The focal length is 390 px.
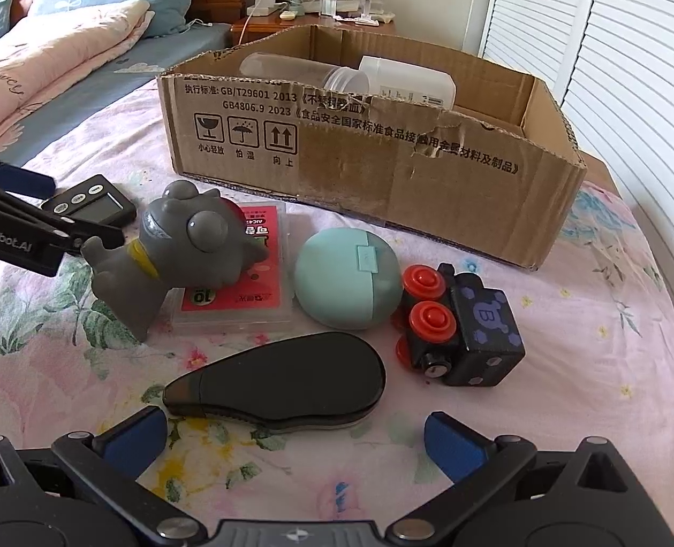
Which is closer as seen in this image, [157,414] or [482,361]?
[157,414]

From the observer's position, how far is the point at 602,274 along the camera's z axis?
23.4 centimetres

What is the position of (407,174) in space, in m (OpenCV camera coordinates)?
(0.038, -0.054, 0.208)

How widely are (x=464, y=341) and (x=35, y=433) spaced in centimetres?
18.4

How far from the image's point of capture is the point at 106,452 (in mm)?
80

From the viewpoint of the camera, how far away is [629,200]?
44.6 centimetres

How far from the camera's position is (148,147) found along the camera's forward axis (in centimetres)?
29.5

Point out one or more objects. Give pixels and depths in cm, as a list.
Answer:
- flat black teardrop-shaped case [284,378]: 14.7 cm
- open cardboard box [364,151]: 20.7 cm
- grey toy dog [182,245]: 15.1 cm
- round mint case [345,277]: 17.5 cm
- red card box [262,285]: 18.2 cm

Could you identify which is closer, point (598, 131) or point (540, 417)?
point (540, 417)

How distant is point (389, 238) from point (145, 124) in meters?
0.257

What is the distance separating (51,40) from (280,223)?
0.895 m

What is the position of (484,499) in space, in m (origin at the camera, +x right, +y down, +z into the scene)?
(0.028, 0.041, 0.062)

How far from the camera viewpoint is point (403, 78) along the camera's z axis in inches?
12.04

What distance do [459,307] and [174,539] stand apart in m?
0.139

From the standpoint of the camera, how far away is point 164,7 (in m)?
0.907

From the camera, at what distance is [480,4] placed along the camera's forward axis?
1141 millimetres

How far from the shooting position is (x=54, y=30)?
74.9 centimetres

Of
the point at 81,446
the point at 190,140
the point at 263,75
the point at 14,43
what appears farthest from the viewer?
the point at 14,43
